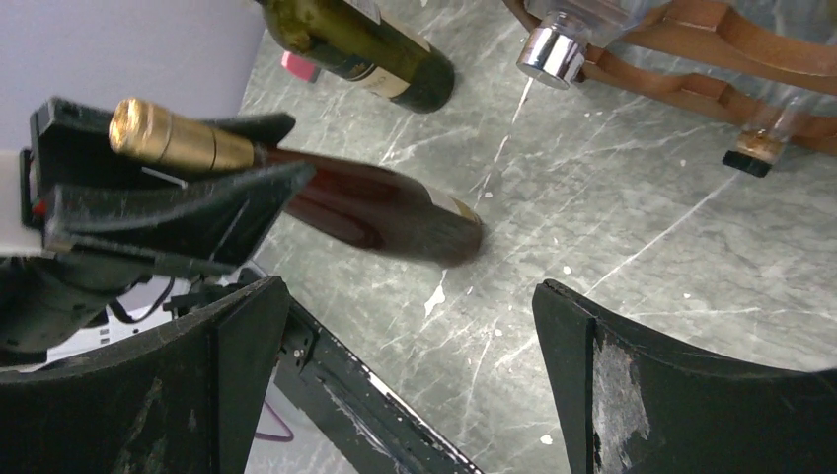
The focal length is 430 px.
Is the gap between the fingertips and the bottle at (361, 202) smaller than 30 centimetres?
Yes

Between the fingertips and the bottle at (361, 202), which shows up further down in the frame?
The fingertips

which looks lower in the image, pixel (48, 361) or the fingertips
Pixel (48, 361)

